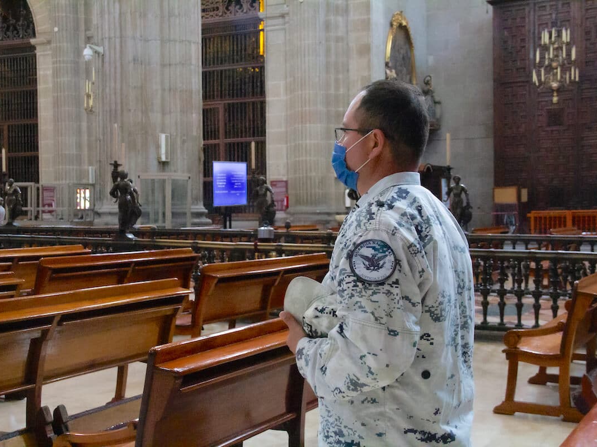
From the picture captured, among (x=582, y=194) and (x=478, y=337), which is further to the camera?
(x=582, y=194)

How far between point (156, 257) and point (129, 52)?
8.45 meters

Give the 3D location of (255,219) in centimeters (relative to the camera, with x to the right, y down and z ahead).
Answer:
(-118, -12, 1782)

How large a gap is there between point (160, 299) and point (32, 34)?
20.2m

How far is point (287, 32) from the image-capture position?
1676 centimetres

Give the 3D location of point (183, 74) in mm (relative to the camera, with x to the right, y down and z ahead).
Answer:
(-2313, -3018, 12954)

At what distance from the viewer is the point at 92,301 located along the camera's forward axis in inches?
123

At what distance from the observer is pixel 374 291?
145 centimetres

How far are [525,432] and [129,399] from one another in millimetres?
2342

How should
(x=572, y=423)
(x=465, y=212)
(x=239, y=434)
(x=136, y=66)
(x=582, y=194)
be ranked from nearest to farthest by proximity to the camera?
(x=239, y=434), (x=572, y=423), (x=465, y=212), (x=136, y=66), (x=582, y=194)

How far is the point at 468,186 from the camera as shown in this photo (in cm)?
1869

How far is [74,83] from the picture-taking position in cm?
1762

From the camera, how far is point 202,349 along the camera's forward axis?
213 centimetres

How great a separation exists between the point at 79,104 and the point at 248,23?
5259mm

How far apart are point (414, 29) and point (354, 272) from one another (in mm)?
18034

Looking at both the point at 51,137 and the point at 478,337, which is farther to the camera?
the point at 51,137

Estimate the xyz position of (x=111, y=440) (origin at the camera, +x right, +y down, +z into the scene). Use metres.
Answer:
(-0.65, 0.76, 2.24)

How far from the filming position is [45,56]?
63.1 ft

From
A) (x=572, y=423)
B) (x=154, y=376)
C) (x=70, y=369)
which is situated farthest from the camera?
(x=572, y=423)

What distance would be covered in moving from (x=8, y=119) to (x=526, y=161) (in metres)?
16.2

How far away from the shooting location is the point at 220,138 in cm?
1897

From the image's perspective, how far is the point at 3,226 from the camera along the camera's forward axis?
11684 millimetres

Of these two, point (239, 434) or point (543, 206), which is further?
point (543, 206)
